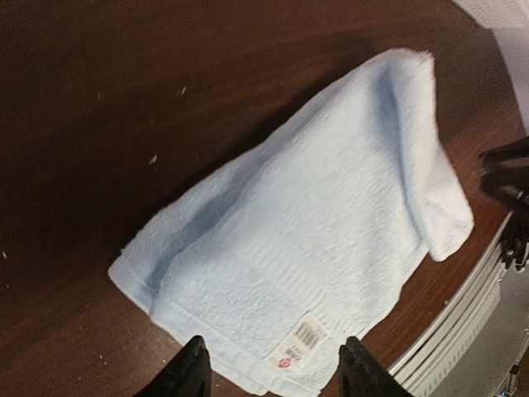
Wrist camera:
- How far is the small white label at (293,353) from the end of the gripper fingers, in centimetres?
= 10.3
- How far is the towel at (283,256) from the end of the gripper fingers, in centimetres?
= 8.3
